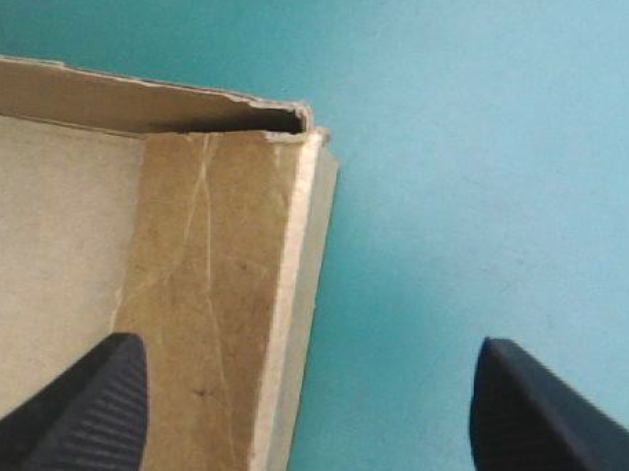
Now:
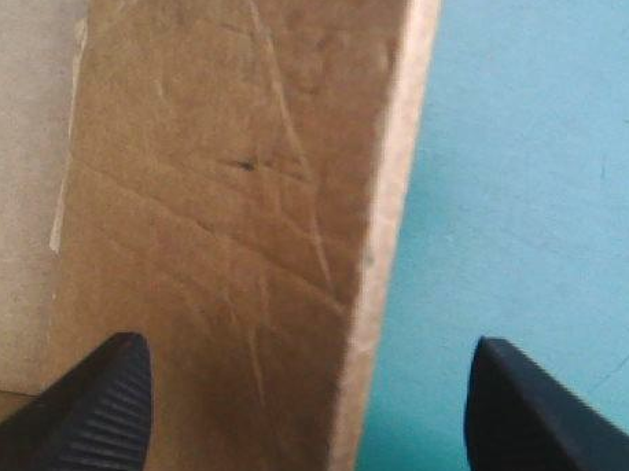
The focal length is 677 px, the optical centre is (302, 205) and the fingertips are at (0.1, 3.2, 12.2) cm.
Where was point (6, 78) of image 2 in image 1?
[74, 317]
